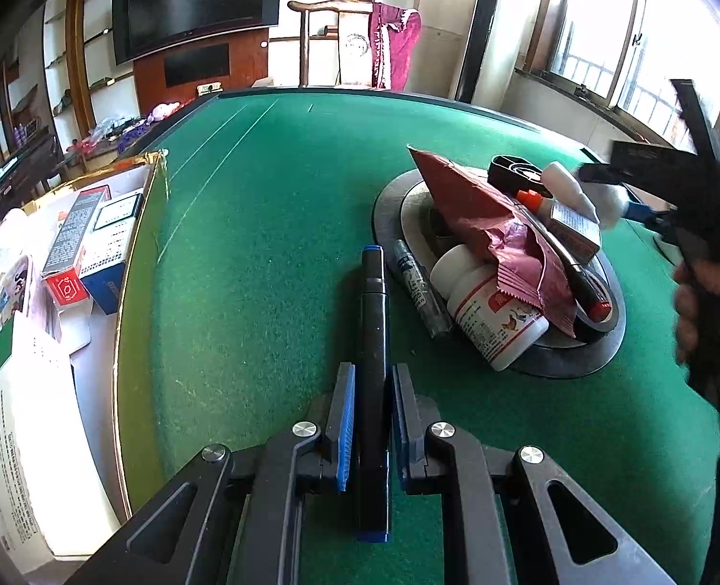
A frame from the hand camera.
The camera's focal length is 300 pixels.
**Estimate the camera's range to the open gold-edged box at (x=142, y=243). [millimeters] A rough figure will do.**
131 millimeters

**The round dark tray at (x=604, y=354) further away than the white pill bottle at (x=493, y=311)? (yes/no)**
Yes

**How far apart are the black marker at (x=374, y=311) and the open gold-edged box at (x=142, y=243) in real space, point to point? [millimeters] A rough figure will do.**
134 millimeters

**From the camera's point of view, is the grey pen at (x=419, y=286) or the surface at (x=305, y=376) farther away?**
The grey pen at (x=419, y=286)

